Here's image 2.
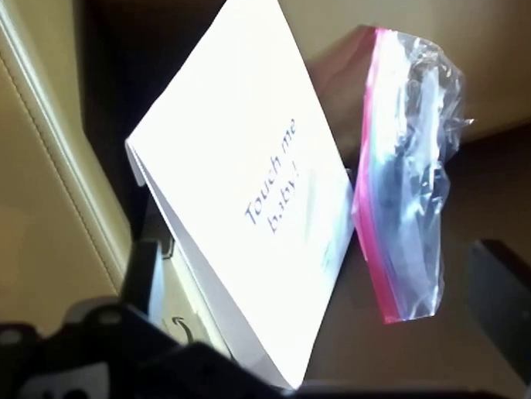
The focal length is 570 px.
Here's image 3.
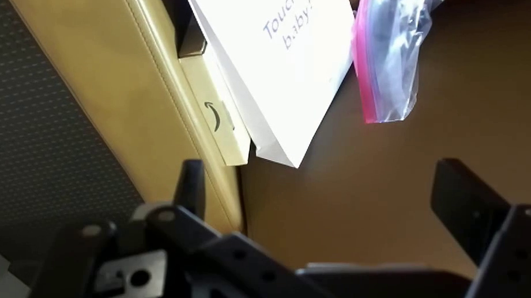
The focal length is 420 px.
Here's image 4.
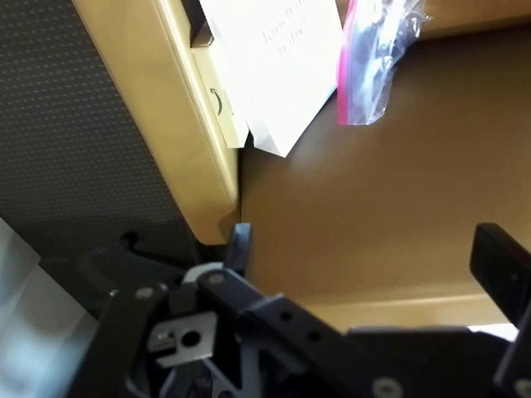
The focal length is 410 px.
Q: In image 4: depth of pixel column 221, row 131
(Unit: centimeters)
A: Around 58.8 cm
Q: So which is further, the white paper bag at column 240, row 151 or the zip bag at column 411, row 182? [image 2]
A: The zip bag
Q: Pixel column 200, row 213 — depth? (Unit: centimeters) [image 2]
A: Around 39.3 cm
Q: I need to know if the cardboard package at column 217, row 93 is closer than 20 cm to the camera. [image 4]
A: No
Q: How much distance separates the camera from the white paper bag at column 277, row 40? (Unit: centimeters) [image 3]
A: Around 45.1 cm
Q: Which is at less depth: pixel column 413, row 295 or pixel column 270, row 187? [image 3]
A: Pixel column 413, row 295
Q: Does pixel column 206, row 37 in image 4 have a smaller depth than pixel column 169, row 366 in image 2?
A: No
